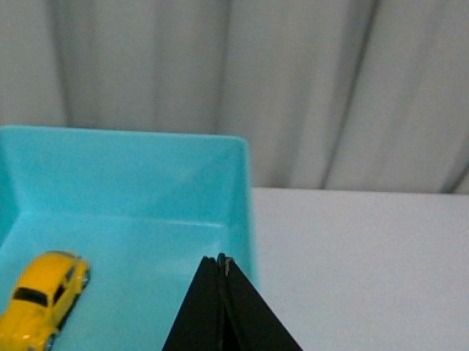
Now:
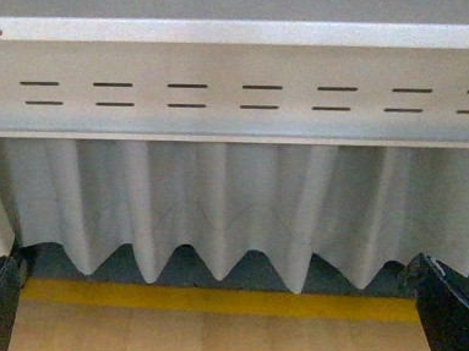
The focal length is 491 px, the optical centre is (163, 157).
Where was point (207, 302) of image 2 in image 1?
hidden
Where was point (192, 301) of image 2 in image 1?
hidden
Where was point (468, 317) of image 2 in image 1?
on the gripper
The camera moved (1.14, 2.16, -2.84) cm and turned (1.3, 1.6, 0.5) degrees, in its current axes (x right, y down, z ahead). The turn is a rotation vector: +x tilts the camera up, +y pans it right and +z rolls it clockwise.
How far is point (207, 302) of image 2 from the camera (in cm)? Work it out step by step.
Match in image 1: hidden, so can't triangulate
Estimated depth ≈ 80.9 cm
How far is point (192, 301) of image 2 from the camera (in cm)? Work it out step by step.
Match in image 1: hidden, so can't triangulate
Estimated depth ≈ 81.2 cm
